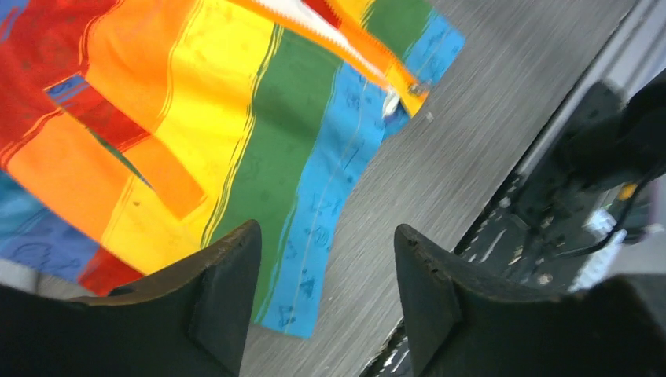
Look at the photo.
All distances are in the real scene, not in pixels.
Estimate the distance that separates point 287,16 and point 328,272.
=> Close to 199 millimeters.
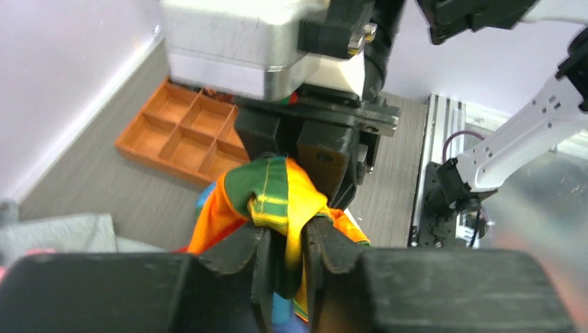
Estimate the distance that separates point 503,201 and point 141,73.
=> Close to 872 millimeters.
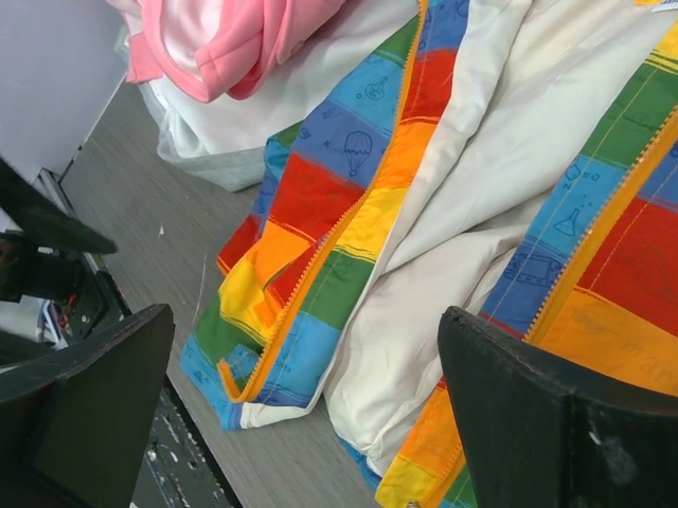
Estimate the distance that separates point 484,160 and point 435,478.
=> Close to 209 millimeters.
